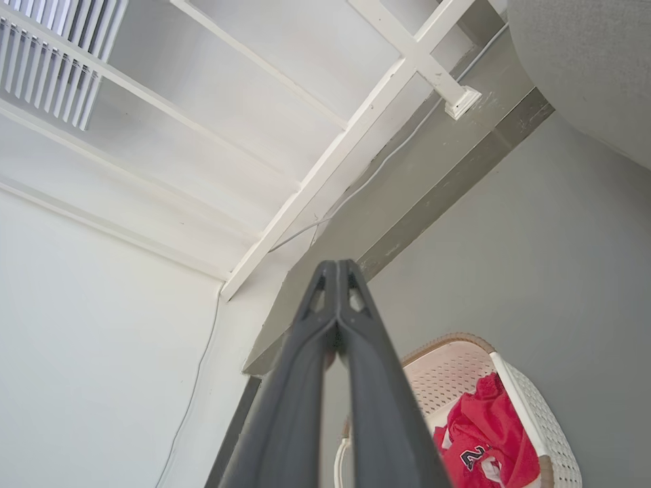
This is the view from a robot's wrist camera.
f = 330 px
In this photo, of the basket at (532, 407) and pixel (383, 287), the one closer to the camera is the basket at (532, 407).
In this photo, of pixel (577, 154) and pixel (345, 192), the one closer to the camera is pixel (577, 154).
In this photo, of pixel (191, 466) and pixel (426, 303), the one closer to the camera is pixel (426, 303).
In this photo, of pixel (412, 198) and pixel (601, 118), the one closer to the camera is pixel (601, 118).
Measured in 3D, the distance from the basket at (532, 407) to pixel (577, 154) is 44.3cm.
The distance of pixel (601, 118) from pixel (426, 303) is about 43.5cm.
The 3D distance between pixel (412, 198) and pixel (191, 466) comes to 104.3cm.
